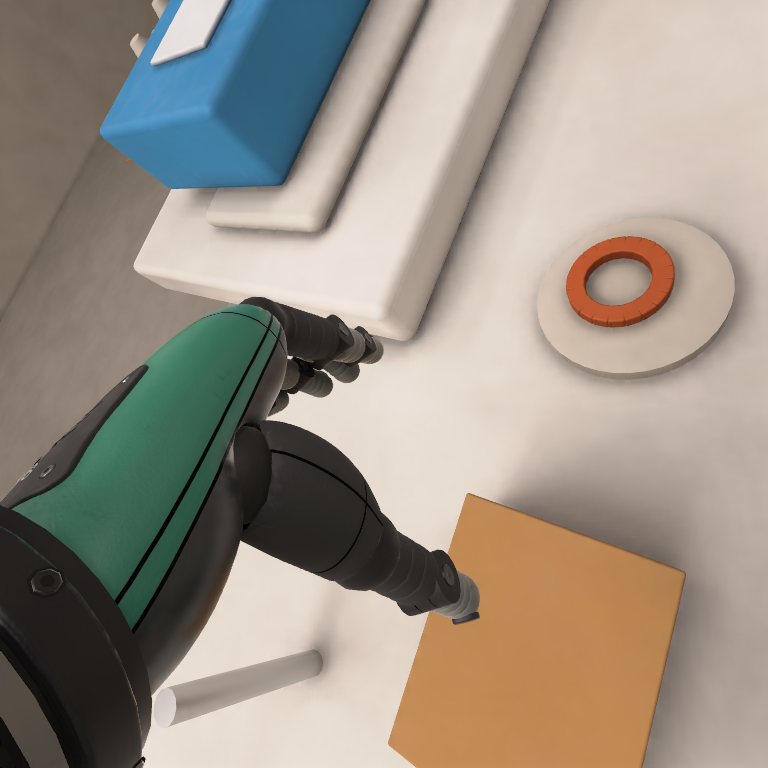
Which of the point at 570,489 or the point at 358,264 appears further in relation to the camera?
the point at 358,264

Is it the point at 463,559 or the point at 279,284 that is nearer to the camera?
the point at 463,559

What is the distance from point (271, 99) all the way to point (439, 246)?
27.6 cm

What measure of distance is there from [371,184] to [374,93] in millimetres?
130

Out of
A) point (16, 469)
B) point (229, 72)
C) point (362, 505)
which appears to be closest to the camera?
point (362, 505)

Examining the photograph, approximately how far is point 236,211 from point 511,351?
0.438 meters

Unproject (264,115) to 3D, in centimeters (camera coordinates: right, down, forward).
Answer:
(-14.6, -32.9, 54.5)

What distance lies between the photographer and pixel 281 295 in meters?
0.582

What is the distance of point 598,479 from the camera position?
401 mm

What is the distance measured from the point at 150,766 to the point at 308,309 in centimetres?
59.5

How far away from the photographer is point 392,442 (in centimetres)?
52.0

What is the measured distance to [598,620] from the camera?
0.269 metres

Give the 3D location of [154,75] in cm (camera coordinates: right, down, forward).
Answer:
(-31.5, -42.3, 61.0)

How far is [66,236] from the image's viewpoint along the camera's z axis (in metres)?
3.547

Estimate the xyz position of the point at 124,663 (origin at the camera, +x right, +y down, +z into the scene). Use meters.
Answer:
(-0.036, 0.039, 0.062)

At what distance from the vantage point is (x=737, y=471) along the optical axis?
1.161 feet

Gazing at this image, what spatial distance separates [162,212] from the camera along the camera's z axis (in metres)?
0.826

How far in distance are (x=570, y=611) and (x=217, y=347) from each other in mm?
276

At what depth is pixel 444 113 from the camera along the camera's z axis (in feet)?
1.744

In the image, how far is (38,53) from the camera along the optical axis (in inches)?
136.72

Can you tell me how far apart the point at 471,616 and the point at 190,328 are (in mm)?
132

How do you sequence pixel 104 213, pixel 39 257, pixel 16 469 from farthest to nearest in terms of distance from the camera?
pixel 39 257 > pixel 104 213 > pixel 16 469
